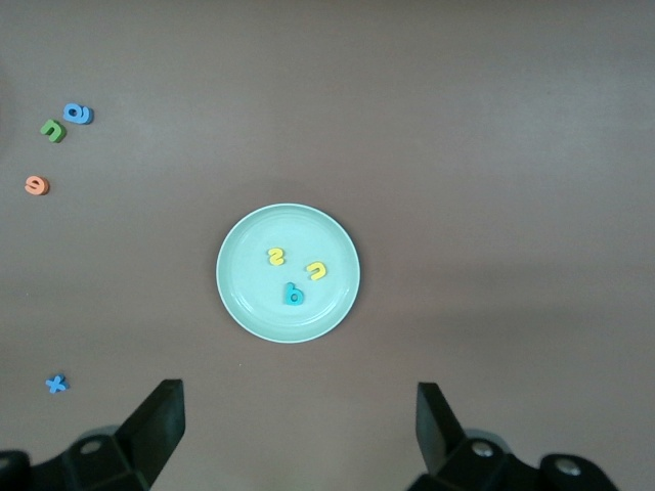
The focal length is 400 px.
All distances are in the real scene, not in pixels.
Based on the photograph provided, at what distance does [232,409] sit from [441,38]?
0.614 m

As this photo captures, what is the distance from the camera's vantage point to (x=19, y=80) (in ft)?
1.738

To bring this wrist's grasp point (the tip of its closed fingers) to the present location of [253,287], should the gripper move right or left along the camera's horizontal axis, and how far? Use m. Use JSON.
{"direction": "left", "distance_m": 0.099}

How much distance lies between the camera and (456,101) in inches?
21.16

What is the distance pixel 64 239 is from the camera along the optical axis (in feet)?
1.852

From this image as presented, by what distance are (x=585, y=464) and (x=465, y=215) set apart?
1.622ft

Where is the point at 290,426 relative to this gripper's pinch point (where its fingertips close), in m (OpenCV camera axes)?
(-0.051, 0.218, 0.448)

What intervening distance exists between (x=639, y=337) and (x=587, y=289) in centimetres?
11.2

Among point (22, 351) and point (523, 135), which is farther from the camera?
point (22, 351)

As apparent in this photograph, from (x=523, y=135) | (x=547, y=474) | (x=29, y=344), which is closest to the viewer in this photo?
(x=547, y=474)

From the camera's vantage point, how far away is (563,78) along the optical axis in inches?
21.01

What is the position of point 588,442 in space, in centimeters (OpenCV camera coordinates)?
(40.7, 30.8, 61.7)

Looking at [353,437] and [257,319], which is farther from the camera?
[353,437]

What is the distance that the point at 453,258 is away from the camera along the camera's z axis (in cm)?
57.1

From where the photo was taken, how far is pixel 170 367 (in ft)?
1.957

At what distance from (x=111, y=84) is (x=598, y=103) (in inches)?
26.20

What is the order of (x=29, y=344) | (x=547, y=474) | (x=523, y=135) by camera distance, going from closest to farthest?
1. (x=547, y=474)
2. (x=523, y=135)
3. (x=29, y=344)

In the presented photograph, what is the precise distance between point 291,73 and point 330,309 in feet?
1.084

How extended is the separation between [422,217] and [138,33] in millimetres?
457

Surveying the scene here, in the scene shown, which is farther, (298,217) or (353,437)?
(353,437)

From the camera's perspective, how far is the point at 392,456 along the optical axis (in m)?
0.621

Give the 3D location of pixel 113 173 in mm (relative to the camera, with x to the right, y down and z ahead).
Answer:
(-304, -103, 550)

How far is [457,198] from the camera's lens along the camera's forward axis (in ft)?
1.831

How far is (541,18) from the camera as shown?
0.522m

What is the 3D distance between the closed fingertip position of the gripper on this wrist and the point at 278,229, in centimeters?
40.4

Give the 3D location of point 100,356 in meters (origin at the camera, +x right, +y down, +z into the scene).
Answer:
(-0.346, 0.165, 0.593)

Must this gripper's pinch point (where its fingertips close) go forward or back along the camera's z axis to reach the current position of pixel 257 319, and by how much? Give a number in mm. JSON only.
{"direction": "forward", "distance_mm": 407}
